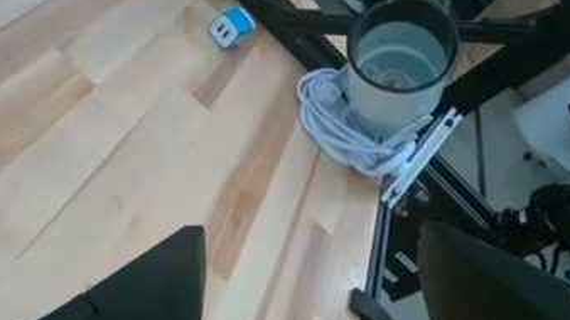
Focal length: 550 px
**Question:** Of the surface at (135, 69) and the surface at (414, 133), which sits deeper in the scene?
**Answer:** surface at (414, 133)

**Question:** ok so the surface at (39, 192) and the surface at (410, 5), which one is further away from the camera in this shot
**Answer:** surface at (410, 5)

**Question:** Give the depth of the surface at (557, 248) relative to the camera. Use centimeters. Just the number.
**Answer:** 82.1

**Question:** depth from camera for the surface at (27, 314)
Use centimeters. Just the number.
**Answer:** 31.1

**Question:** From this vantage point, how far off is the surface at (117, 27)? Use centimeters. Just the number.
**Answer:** 50.2

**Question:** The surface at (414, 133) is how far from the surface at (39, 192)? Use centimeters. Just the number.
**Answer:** 42.6

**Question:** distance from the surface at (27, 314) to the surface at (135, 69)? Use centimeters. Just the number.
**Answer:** 24.7

